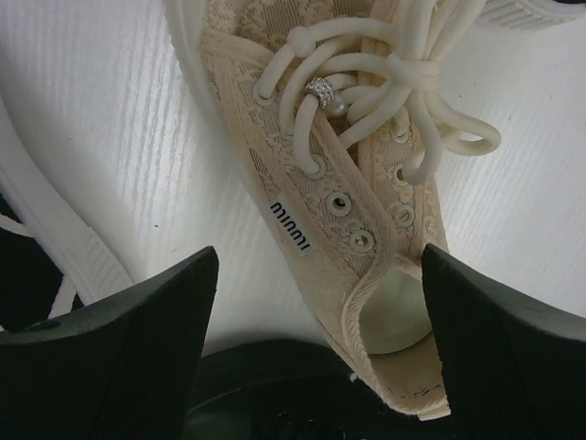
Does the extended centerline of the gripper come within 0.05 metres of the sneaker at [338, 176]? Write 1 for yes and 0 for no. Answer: 1
